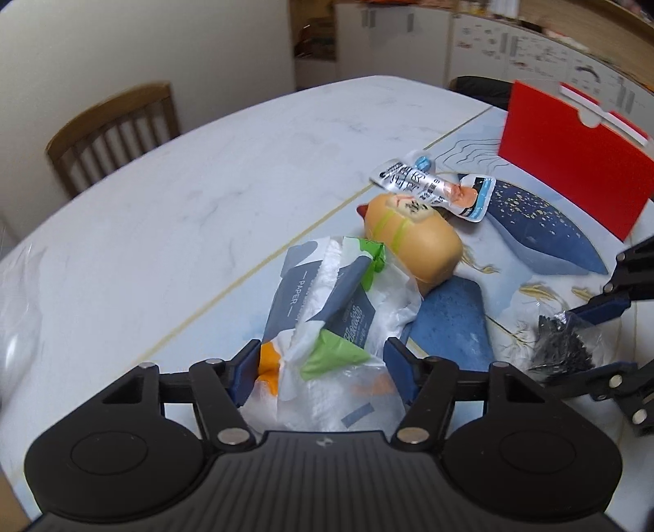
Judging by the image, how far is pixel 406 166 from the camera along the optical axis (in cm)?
28.2

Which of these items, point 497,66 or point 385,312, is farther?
point 497,66

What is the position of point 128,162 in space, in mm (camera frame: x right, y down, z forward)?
(-661, -375, 838)

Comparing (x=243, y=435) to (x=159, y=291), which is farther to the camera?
(x=159, y=291)

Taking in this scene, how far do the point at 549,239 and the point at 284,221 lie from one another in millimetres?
249

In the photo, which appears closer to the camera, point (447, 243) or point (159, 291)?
point (447, 243)

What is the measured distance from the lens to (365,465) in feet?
0.17

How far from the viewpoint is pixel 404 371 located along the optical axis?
112mm

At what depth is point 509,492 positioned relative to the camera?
0.04m

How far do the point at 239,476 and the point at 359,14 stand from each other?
8.835 ft

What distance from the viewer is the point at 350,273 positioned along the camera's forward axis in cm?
13.9

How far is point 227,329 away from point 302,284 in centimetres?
7.3

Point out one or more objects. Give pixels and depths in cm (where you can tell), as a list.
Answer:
- bag [564,344]
- soft tissue pack [327,327]: 12.5 cm
- red box [572,164]: 25.0 cm

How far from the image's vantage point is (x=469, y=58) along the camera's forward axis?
1.48 m

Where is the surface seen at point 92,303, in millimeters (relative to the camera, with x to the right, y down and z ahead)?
(-192, 26, 201)

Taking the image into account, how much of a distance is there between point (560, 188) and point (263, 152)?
369 millimetres

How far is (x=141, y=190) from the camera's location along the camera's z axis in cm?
30.4

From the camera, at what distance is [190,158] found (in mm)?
342
